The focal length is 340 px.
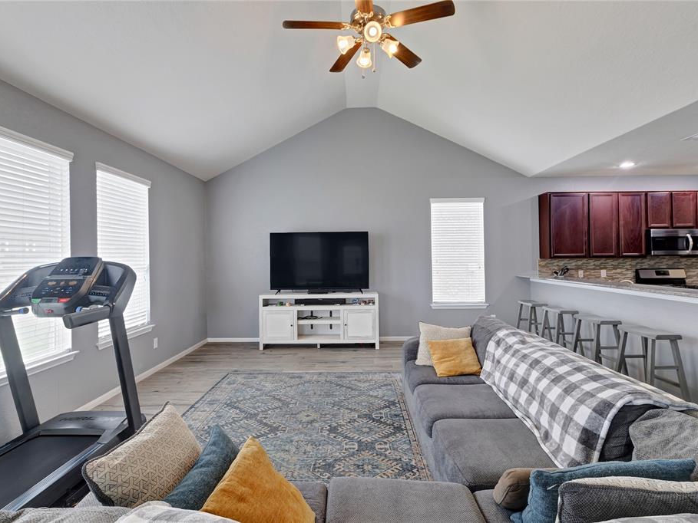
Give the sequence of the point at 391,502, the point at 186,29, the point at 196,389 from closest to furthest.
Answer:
the point at 391,502, the point at 186,29, the point at 196,389

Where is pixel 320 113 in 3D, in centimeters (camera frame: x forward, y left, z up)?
(515, 44, 227)

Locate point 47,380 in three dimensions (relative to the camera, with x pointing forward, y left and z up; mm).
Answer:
(2621, 2385, -945)

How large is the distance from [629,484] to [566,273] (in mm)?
5069

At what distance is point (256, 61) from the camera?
132 inches

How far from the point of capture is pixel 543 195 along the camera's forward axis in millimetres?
5259

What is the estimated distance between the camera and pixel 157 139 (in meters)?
3.78

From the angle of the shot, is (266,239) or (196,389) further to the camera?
(266,239)

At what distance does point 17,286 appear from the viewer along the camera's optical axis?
6.64 ft

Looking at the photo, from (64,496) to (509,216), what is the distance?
578 centimetres

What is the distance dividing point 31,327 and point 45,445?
1.00 meters

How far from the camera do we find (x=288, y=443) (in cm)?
247

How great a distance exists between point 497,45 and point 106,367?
4.74 m

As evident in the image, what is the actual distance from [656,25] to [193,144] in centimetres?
443

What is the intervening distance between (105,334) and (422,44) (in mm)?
4301

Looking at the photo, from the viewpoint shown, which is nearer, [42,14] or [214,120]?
[42,14]

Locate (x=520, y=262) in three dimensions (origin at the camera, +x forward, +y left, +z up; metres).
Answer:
(5.41, -2.70, -0.02)

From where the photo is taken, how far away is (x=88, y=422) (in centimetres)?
218

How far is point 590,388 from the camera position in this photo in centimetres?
160

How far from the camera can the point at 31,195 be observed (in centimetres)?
251

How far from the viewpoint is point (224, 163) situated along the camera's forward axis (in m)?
5.18

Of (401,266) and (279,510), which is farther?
(401,266)

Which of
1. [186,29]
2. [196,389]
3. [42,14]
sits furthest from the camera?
[196,389]
